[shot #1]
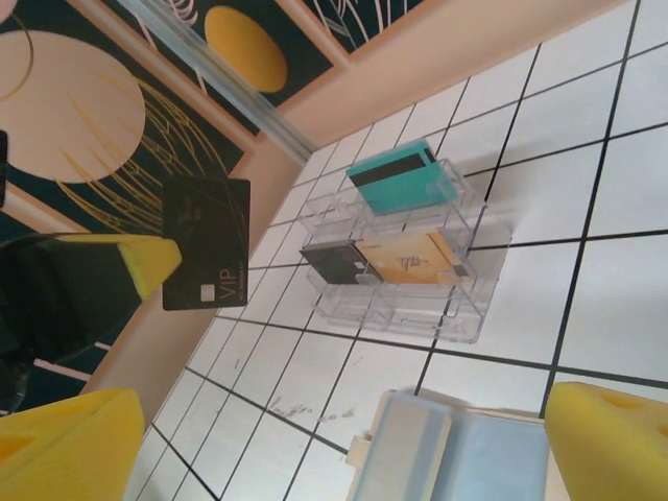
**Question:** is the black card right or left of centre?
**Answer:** Left

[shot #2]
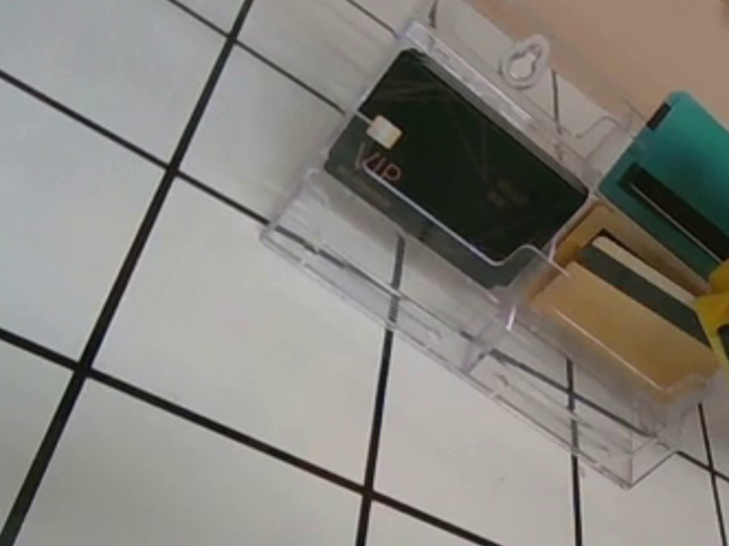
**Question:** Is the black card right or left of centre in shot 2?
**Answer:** Right

